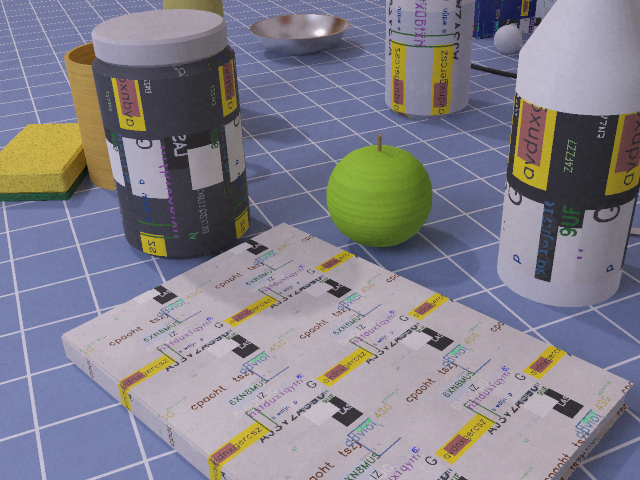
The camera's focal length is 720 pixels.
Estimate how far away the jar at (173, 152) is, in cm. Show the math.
Real size ≈ 15.3 cm
Edges: (156, 10), (187, 258)
Apparent size = sqrt((187 - 156)^2 + (258 - 10)^2) = 250 px
Distance = focal length * real size / apparent size = 720 * 15.3 / 250 = 44.1 cm
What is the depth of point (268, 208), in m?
0.515
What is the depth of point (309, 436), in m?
0.305
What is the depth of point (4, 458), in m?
0.319
